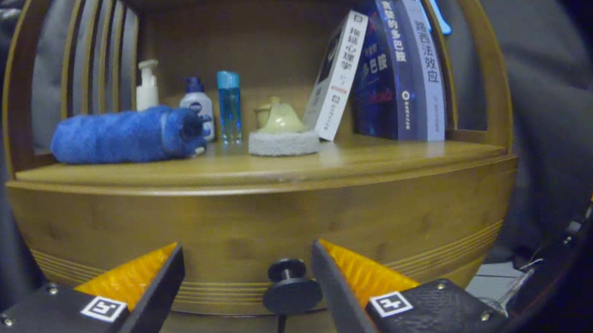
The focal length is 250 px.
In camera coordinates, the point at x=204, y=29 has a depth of 43.6 cm.
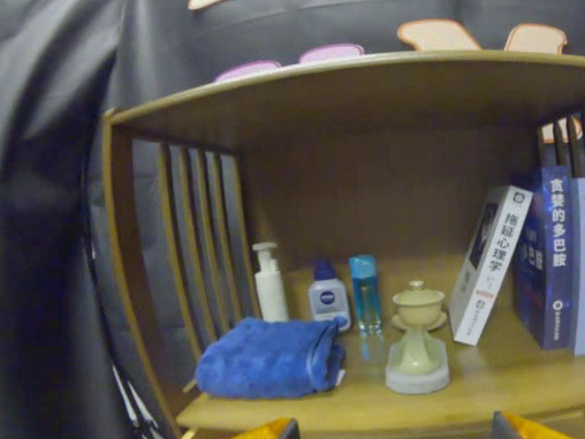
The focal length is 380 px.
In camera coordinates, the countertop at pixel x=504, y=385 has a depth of 32.1 cm.
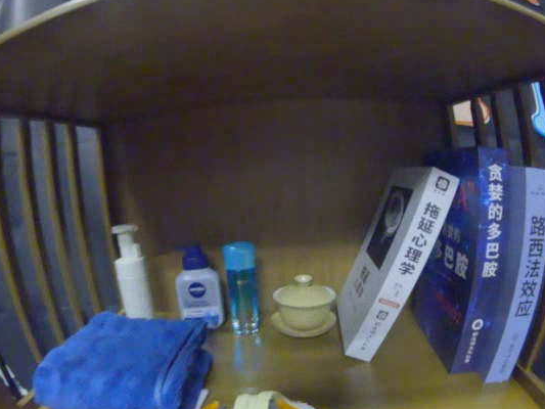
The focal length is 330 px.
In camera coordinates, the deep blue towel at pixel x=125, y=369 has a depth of 24.1 cm.
